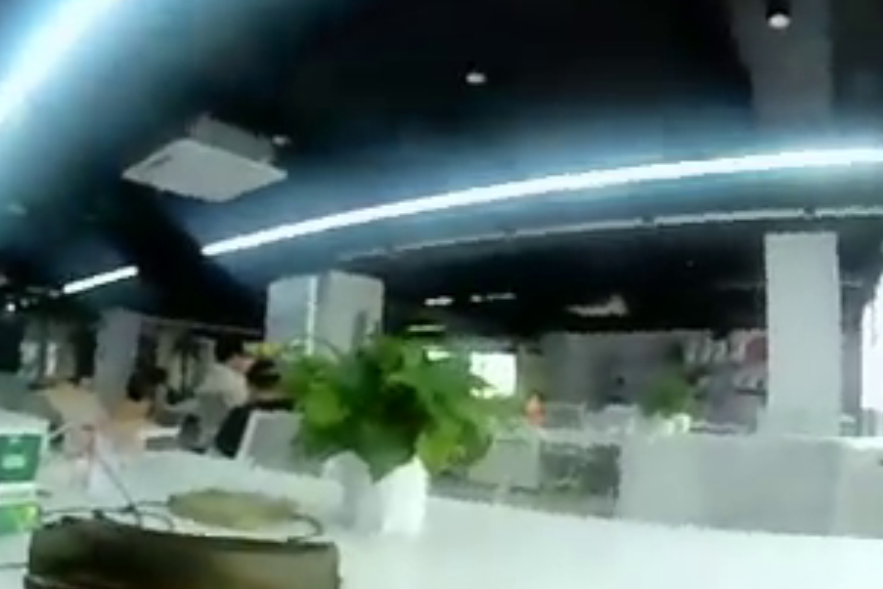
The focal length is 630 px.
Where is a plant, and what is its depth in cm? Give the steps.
Location: (391, 399)
Edge pixels: (392, 339), (404, 462)
Span in the image = sqrt((404 - 392)^2 + (462 - 339)^2) = 124 px
True span ≈ 18.3 cm
Distance from the camera = focal length * true span / span in the image = 630 * 18.3 / 124 = 93.0 cm
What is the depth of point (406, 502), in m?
0.98
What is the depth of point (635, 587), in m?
0.69
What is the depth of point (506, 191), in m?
4.38
